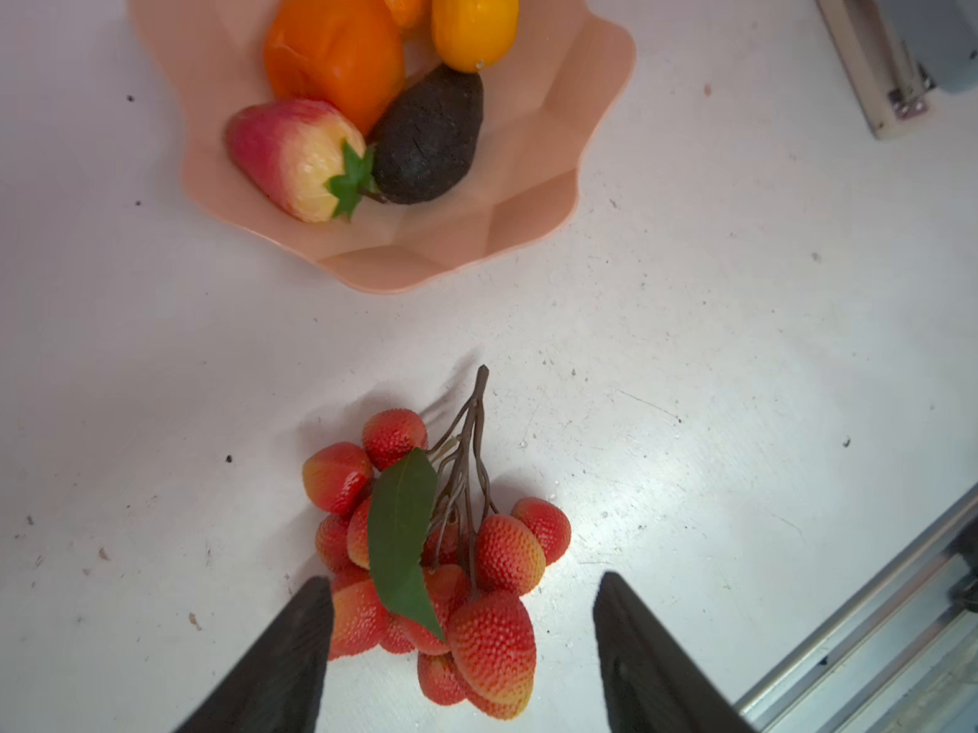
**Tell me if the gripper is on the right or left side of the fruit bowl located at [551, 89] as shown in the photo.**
left

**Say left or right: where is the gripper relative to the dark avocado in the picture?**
right

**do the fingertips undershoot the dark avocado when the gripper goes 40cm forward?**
no

